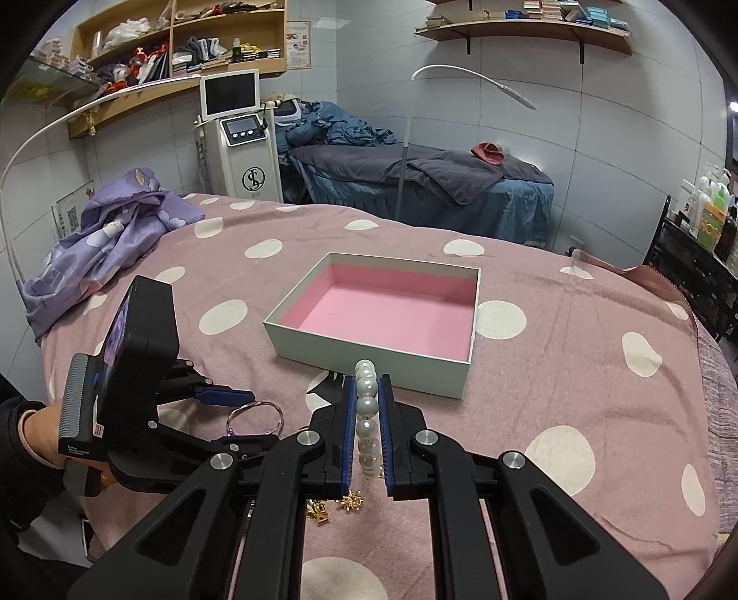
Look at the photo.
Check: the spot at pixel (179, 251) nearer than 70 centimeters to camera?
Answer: yes
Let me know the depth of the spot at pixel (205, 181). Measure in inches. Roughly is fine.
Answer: 51 inches.
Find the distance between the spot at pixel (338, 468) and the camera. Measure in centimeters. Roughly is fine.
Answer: Around 7 centimeters.
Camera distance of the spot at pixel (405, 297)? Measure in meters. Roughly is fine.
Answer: 0.35 meters.
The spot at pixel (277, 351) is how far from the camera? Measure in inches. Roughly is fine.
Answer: I'd say 11 inches.
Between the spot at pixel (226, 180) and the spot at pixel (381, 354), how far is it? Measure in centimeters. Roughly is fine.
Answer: Approximately 141 centimeters.
